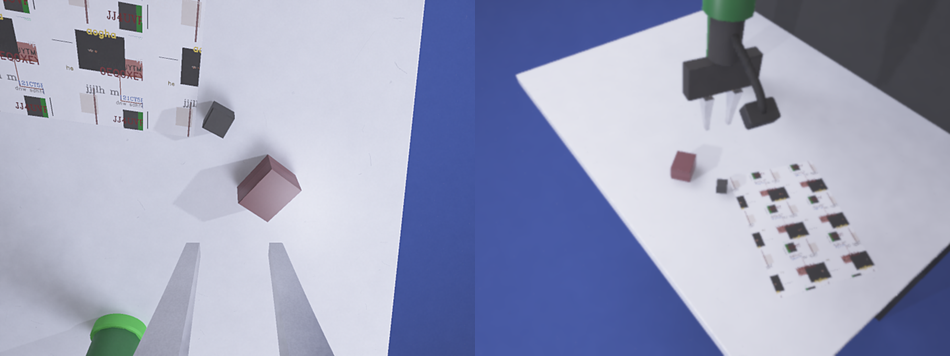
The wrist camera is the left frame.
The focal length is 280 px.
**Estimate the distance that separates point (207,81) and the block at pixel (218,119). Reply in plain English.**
Close to 0.042 m.

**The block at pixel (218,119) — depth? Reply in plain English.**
That's 0.282 m.

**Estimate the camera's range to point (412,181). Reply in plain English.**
1.469 m.

